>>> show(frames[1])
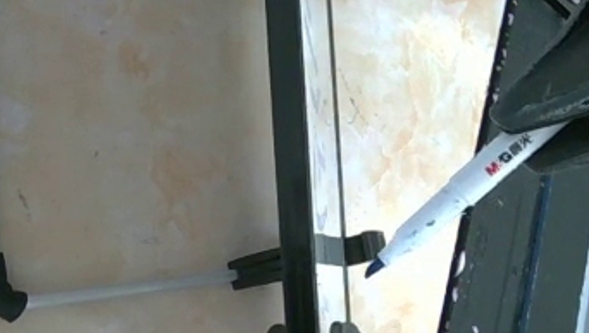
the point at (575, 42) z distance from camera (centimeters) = 20.0
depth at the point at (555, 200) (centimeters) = 46.9
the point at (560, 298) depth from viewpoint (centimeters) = 46.2
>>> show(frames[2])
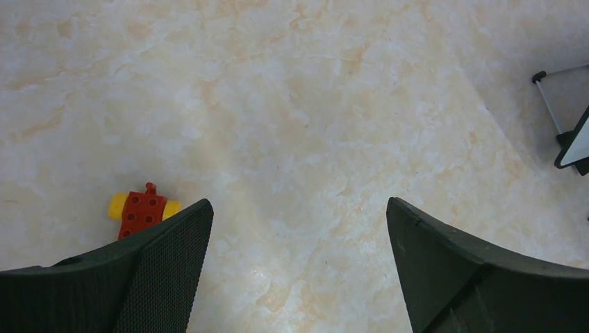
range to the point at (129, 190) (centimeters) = 31.2
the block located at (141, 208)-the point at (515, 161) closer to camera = block located at (141, 208)
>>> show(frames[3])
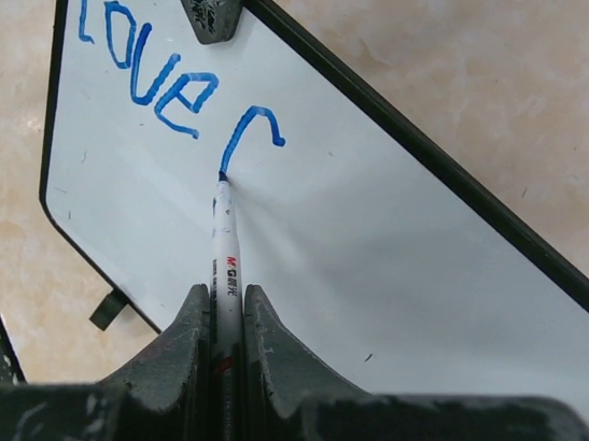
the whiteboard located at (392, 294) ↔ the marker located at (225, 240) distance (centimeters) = 6.3
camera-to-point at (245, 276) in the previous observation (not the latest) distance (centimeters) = 32.3
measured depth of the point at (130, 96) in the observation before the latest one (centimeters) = 33.0
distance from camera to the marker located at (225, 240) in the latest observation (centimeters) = 15.3
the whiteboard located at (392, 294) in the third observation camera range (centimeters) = 17.0
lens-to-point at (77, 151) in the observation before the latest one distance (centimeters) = 30.7
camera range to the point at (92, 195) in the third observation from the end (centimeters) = 28.6
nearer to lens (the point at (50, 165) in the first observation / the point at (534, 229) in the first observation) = point at (50, 165) in the first observation
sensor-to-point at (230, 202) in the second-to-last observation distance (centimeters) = 33.4
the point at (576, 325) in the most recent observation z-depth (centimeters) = 14.0
